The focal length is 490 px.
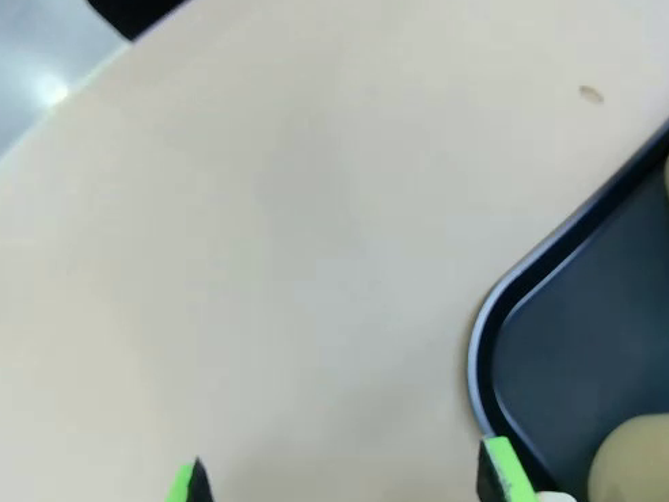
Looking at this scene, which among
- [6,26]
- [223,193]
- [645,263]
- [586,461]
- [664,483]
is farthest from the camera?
[6,26]

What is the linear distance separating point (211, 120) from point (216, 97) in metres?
0.017

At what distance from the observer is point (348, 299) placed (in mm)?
248

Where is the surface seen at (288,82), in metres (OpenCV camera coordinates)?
(-0.027, -0.103, 0.288)

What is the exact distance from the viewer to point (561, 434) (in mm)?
213

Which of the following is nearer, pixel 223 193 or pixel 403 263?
pixel 403 263

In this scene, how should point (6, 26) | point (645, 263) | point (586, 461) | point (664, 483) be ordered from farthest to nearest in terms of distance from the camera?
1. point (6, 26)
2. point (645, 263)
3. point (586, 461)
4. point (664, 483)

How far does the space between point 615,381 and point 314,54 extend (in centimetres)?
25.2

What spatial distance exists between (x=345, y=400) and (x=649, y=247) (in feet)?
0.597

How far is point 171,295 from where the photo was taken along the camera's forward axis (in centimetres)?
26.2

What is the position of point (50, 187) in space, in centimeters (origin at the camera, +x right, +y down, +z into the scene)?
(-19.1, -4.6, 29.6)

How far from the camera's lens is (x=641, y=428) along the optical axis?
0.616ft

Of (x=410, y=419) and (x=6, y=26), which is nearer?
(x=410, y=419)

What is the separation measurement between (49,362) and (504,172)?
0.287m

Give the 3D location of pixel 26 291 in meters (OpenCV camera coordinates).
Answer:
(-0.200, 0.023, 0.278)

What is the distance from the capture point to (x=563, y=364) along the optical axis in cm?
22.2

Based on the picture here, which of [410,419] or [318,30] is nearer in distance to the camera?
[410,419]

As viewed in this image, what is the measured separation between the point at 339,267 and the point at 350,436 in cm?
8.5

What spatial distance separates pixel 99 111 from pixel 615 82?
0.336 meters

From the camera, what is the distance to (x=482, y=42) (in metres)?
0.277

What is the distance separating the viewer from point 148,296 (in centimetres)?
26.4

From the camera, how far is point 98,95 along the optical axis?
12.24 inches

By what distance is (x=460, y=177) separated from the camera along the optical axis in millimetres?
257
